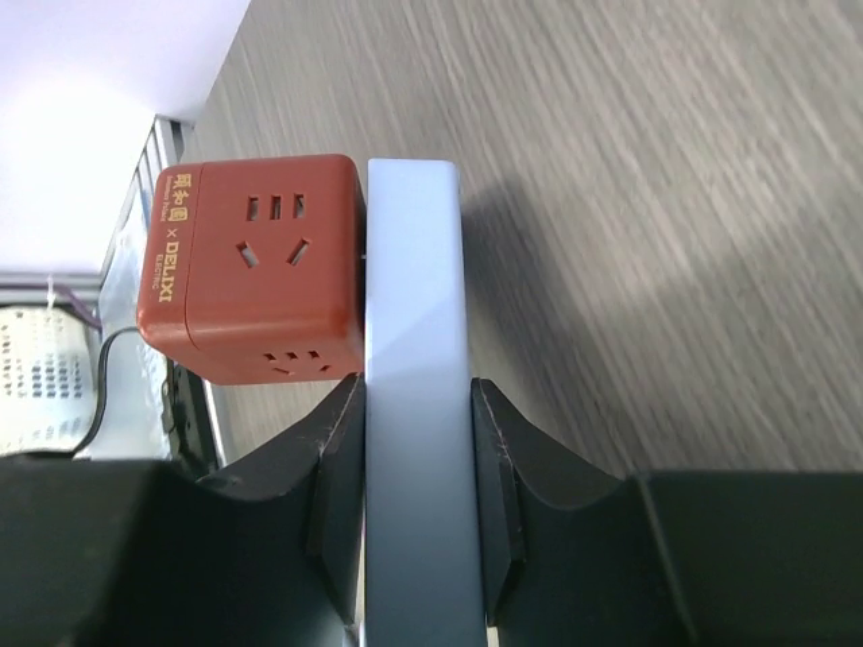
- Planning a pinch grasp on the red cube adapter: how wide is it?
A) 0.057 m
B) 0.037 m
C) 0.024 m
D) 0.087 m
- A
- Estimate the camera's range to the red cube adapter.
A) 0.062 m
B) 0.134 m
- B
